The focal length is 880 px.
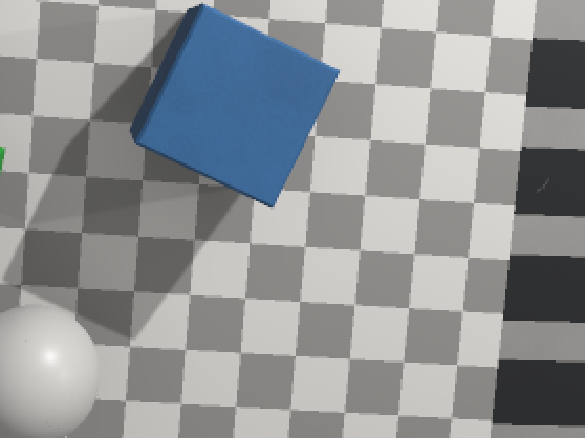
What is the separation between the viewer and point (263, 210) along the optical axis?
27.6 centimetres

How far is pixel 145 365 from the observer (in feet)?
0.908

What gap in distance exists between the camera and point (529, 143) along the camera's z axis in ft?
0.953

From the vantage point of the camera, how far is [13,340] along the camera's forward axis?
234mm

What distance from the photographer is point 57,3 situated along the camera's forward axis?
25.0 centimetres

